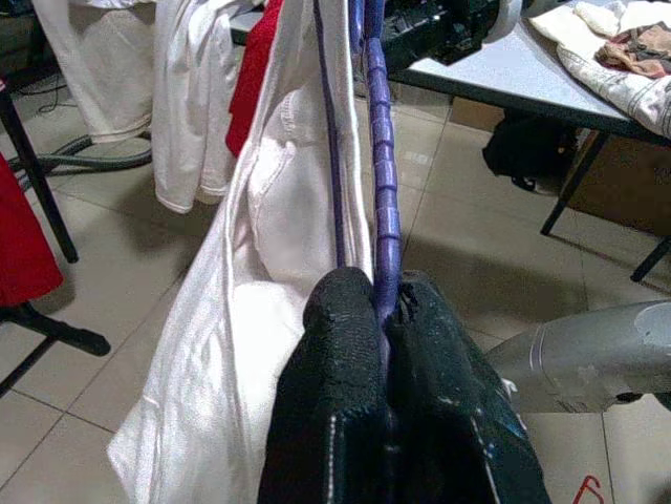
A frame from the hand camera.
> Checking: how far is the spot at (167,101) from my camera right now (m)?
0.576
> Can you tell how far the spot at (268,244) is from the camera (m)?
0.184
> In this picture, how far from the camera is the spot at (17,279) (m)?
0.824
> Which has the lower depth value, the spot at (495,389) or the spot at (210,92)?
spot at (495,389)
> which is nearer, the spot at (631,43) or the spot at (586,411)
spot at (586,411)
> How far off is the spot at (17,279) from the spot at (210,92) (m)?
0.581
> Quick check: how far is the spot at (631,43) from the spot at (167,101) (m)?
0.614
